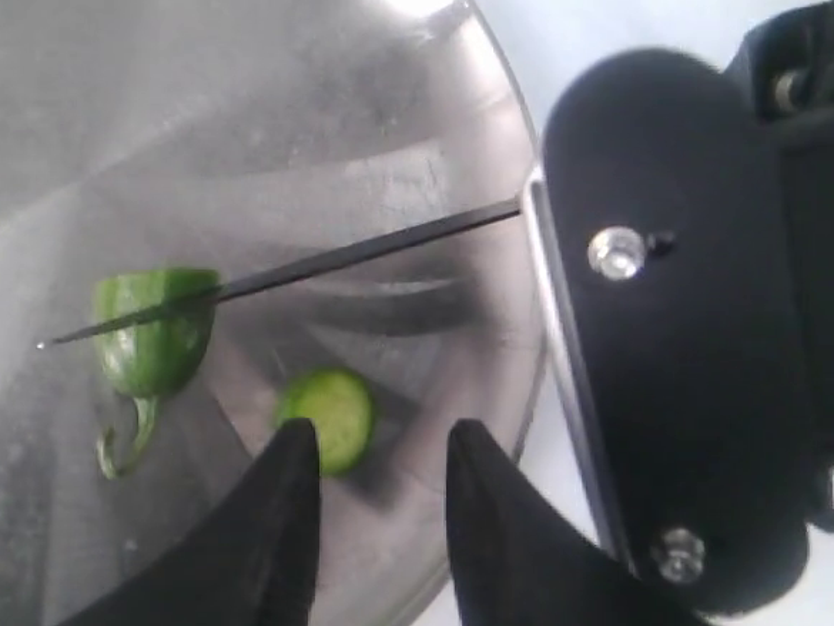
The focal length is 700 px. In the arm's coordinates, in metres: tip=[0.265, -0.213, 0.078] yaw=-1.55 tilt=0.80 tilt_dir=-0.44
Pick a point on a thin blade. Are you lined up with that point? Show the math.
Thin blade: at (417, 235)
Where the gripper would land if lowered straight down: (288, 489)
Offset right in the image: about 0.037 m
Offset up in the image: about 0.072 m
Image right, in the arm's axes = (cos(yaw), sin(yaw)) = (cos(-1.55), sin(-1.55)) = (0.021, -1.000)
Image up, in the arm's axes = (-sin(yaw), cos(yaw)) = (1.000, 0.021)
Move = offset right * image right + offset up * image up = 0.037 * (0.021, -1.000) + 0.072 * (1.000, 0.021) = (0.073, -0.035) m
New position = tip + move = (0.265, -0.213) + (0.073, -0.035) = (0.338, -0.248) m
Length of the move = sqrt(0.073^2 + (-0.035)^2) = 0.081 m
Lined up (within 0.02 m)? 0.081 >= 0.02, so no
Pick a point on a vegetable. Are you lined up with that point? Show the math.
Vegetable: at (331, 397)
Where the gripper would land if lowered straight down: (288, 489)
Offset right in the image: about 0.008 m
Offset up in the image: about 0.021 m
Image right, in the arm's axes = (cos(yaw), sin(yaw)) = (cos(-1.55), sin(-1.55)) = (0.021, -1.000)
Image up, in the arm's axes = (-sin(yaw), cos(yaw)) = (1.000, 0.021)
Move = offset right * image right + offset up * image up = 0.008 * (0.021, -1.000) + 0.021 * (1.000, 0.021) = (0.021, -0.008) m
New position = tip + move = (0.265, -0.213) + (0.021, -0.008) = (0.286, -0.221) m
Length of the move = sqrt(0.021^2 + (-0.008)^2) = 0.022 m
Lined up (within 0.02 m)? 0.022 >= 0.02, so no
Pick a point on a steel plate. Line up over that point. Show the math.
Steel plate: at (237, 123)
Where the gripper would land if lowered straight down: (288, 489)
Offset right in the image: about -0.017 m
Offset up in the image: about 0.096 m
Image right, in the arm's axes = (cos(yaw), sin(yaw)) = (cos(-1.55), sin(-1.55)) = (0.021, -1.000)
Image up, in the arm's axes = (-sin(yaw), cos(yaw)) = (1.000, 0.021)
Move = offset right * image right + offset up * image up = -0.017 * (0.021, -1.000) + 0.096 * (1.000, 0.021) = (0.096, 0.019) m
New position = tip + move = (0.265, -0.213) + (0.096, 0.019) = (0.361, -0.194) m
Length of the move = sqrt(0.096^2 + 0.019^2) = 0.098 m
Lined up before moving (within 0.02 m)? 0.098 >= 0.02, so no
